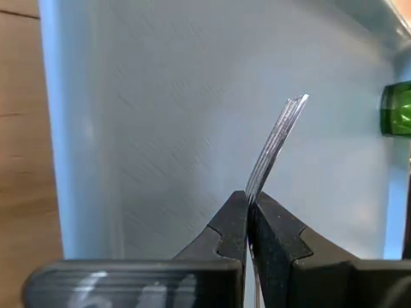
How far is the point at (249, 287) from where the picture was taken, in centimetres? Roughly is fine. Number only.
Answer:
16
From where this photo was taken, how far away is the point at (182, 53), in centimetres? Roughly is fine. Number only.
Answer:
11
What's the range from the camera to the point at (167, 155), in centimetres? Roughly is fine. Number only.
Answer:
11
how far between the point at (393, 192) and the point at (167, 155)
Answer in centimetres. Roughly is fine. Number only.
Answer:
41
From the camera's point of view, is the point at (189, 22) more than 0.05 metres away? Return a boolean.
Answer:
true
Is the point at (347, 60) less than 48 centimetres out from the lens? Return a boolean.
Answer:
true
